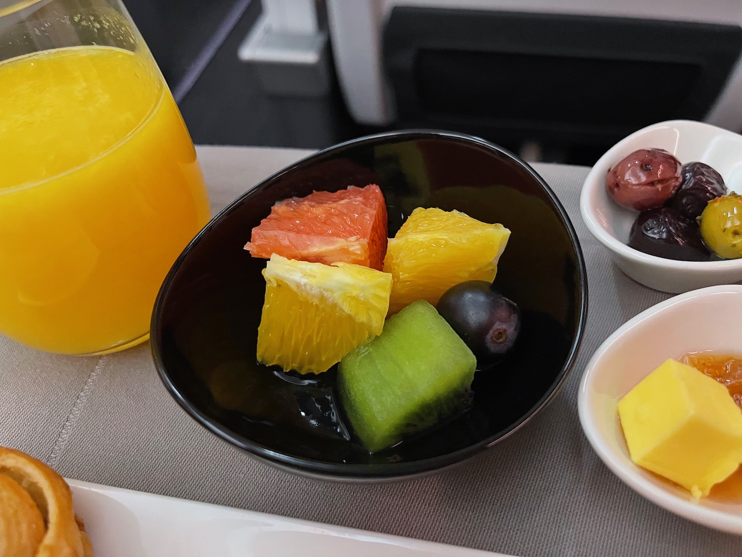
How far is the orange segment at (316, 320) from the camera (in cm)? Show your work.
Edge pixels: (261, 312), (387, 312)
Real span ~ 3.0 cm
Apparent span = 387 - 261 = 126 px
Focal length ~ 660 px
Depth = focal length * real span / apparent span = 660 * 3.0 / 126 = 15.7 cm
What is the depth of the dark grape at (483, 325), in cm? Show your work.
Edge pixels: (451, 287), (501, 360)
Real span ~ 2.1 cm
Apparent span = sqrt((501 - 451)**2 + (360 - 287)**2) = 88 px
Depth = focal length * real span / apparent span = 660 * 2.1 / 88 = 15.8 cm
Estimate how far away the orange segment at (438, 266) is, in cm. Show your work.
Edge pixels: (383, 260), (498, 259)
Real span ~ 2.9 cm
Apparent span = sqrt((498 - 383)**2 + (260 - 259)**2) = 115 px
Depth = focal length * real span / apparent span = 660 * 2.9 / 115 = 16.6 cm
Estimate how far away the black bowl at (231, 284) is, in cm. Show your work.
Edge pixels: (153, 308), (586, 308)
Real span ~ 10.8 cm
Apparent span = 586 - 153 = 433 px
Depth = focal length * real span / apparent span = 660 * 10.8 / 433 = 16.5 cm
